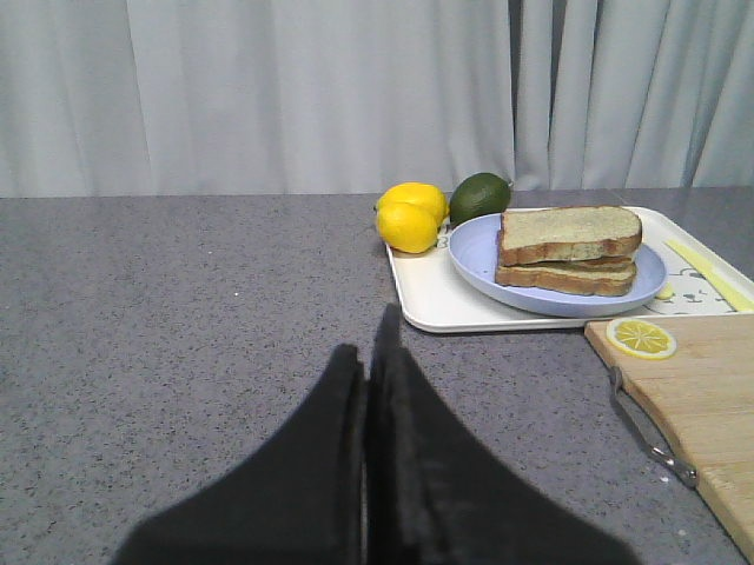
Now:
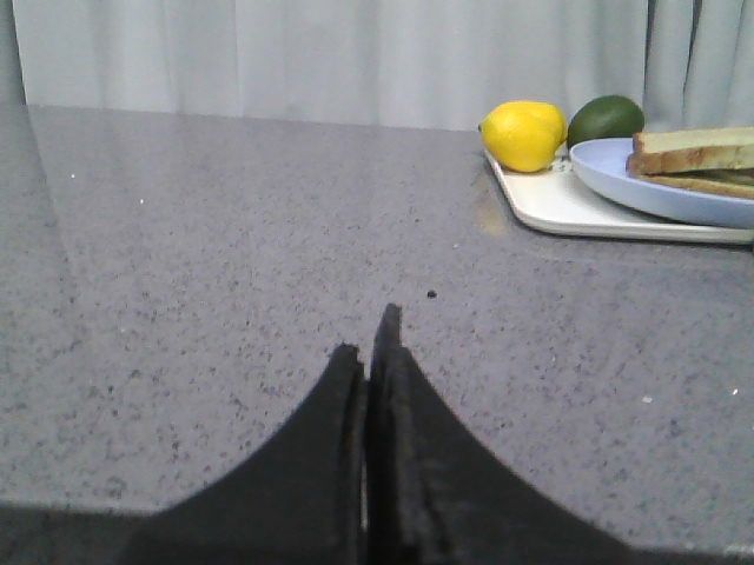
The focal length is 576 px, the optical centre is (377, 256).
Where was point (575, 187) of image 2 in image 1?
[452, 273]
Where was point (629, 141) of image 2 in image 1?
[498, 220]
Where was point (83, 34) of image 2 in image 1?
out of view
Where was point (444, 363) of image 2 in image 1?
hidden
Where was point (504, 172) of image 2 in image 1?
[396, 256]
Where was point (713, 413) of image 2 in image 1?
hidden
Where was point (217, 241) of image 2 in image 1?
[150, 380]
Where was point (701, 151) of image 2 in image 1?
[545, 246]
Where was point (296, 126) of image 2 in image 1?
[210, 202]
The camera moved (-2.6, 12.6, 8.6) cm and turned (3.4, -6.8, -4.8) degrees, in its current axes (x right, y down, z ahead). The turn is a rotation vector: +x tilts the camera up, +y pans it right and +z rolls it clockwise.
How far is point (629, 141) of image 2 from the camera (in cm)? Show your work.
Match in image 1: (498, 220)
Lens distortion: small
With the camera's turn undone = (498, 220) rotated by (-3.4, 6.8, 4.8) degrees = (573, 267)
Shift in y = 267 - 141 = 126 px
Pixels from centre = 267 - 256 = 11 px
Depth = (focal length * move down - pixels from centre * move ahead) / shift = (576 * 12.6 - 11 * 8.6) / 126 = (7257.6 - 94.6) / 126 = 7163 / 126 = 56.8 cm
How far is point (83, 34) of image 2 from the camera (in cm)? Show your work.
Match in image 1: out of view, so can't triangulate
Estimated depth ~ 73.8 cm
